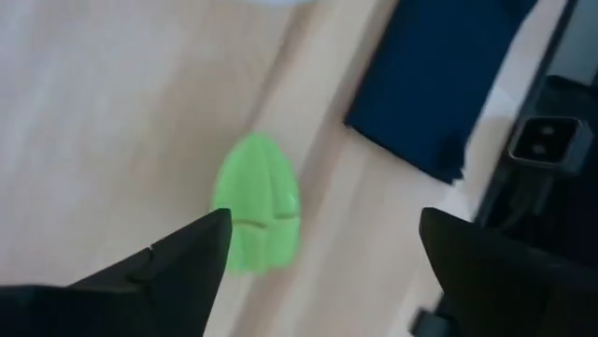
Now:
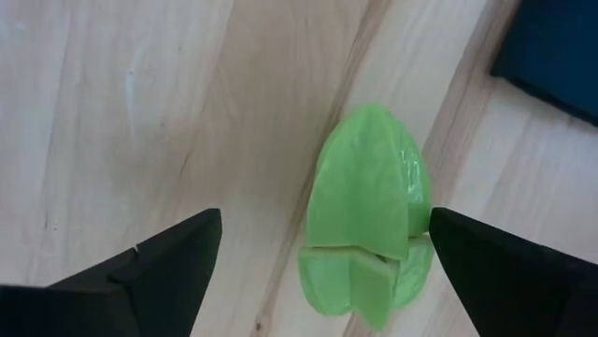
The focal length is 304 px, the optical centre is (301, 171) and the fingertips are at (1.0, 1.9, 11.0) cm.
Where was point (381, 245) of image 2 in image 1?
[258, 216]
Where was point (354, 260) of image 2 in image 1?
[243, 227]
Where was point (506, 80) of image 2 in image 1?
[354, 128]
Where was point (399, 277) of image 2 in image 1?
[272, 239]
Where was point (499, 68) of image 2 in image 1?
[347, 120]
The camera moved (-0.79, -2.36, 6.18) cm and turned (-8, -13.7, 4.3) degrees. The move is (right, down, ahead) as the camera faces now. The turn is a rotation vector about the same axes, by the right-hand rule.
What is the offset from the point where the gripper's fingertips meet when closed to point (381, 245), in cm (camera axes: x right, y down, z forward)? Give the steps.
Match in image 1: (258, 216)
Lens distortion: small
Without the rotation = (258, 216) rotated by (8, 13.7, -4.3) degrees = (333, 173)
Shift in y = 173 - 245 = -72 px
Pixels from centre = 173 - 171 = 2 px
Depth = (focal length × move down - pixels from centre × move ahead) / shift = (304 × (-2.36) - 2 × 6.18) / (-72) = (-717.44 - 12.36) / (-72) = -729.8 / (-72) = 10.1 cm
Right of the camera = (x - centre x) × depth / focal length = (381 - 301) × 10.1 / 304 = 2.7 cm
Down from the camera = (y - centre y) × depth / focal length = (245 - 171) × 10.1 / 304 = 2.5 cm
From the fingertips = (right, down, depth) - fingertips = (2.7, 2.5, 10.1) - (1.0, 1.9, 11.0) = (1.7, 0.6, -0.9) cm
Would the fingertips close on that exact spot? yes
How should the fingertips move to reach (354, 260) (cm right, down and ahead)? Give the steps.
Match in image 1: (243, 227)
Lens distortion: small
Without the rotation = (243, 227) rotated by (8, 13.7, -4.3) degrees = (319, 185)
Shift in y = 185 - 260 = -75 px
Pixels from centre = 185 - 171 = 14 px
Depth = (focal length × move down - pixels from centre × move ahead) / shift = (304 × (-2.36) - 14 × 6.18) / (-75) = (-717.44 - 86.52) / (-75) = -803.96 / (-75) = 10.7 cm
Right of the camera = (x - centre x) × depth / focal length = (354 - 301) × 10.7 / 304 = 1.9 cm
Down from the camera = (y - centre y) × depth / focal length = (260 - 171) × 10.7 / 304 = 3.1 cm
From the fingertips = (right, down, depth) - fingertips = (1.9, 3.1, 10.7) - (1.0, 1.9, 11.0) = (0.9, 1.2, -0.3) cm
Would the fingertips close on that exact spot? maybe
